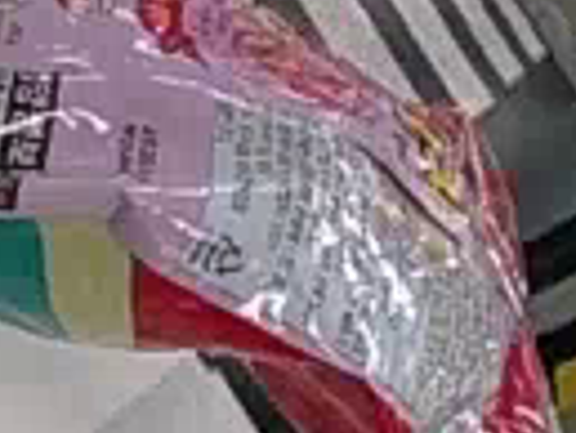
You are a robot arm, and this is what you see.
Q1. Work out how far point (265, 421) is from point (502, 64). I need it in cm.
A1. About 344.9 cm, straight-line.

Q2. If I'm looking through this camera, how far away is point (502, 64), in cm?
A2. It's roughly 492.5 cm from the lens.

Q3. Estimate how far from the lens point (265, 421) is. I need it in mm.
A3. Estimated at 1872 mm.

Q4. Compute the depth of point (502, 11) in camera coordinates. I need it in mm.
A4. The camera is 5597 mm from point (502, 11).

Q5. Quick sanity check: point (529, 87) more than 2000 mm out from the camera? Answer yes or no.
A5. Yes

